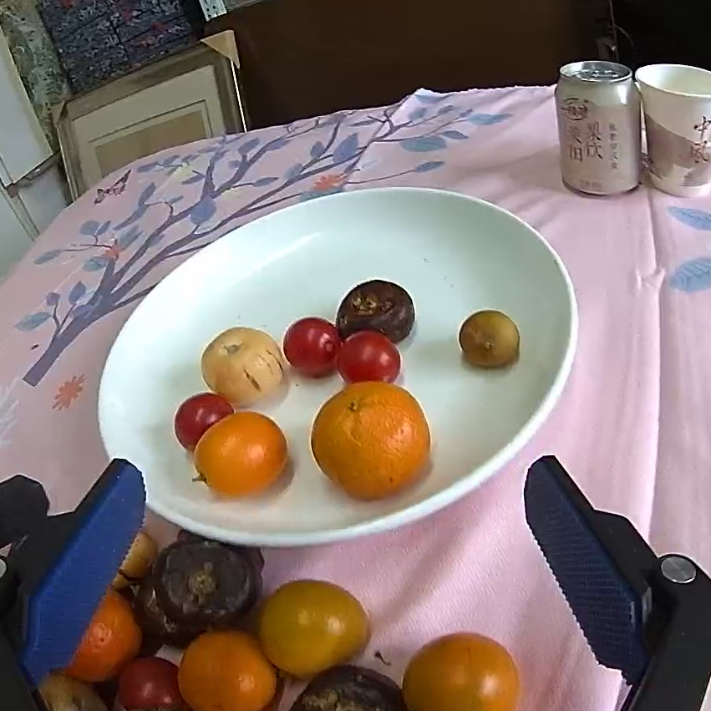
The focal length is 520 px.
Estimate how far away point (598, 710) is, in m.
0.117
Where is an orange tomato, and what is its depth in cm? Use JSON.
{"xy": [229, 683], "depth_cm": 14.1}
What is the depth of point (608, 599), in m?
0.068
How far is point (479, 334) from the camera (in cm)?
23.1
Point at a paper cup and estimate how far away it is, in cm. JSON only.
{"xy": [683, 102], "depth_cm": 25.5}
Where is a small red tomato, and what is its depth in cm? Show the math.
Pixel: (312, 339)
Edges: (305, 374), (317, 317)
Span in pixels = sqrt((317 - 305)**2 + (374 - 317)**2) = 58 px
Real span ~ 3.0 cm
Depth = focal length * real span / span in pixels = 520 * 3.0 / 58 = 26.9 cm
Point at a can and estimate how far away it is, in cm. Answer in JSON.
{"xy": [595, 94], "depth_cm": 28.9}
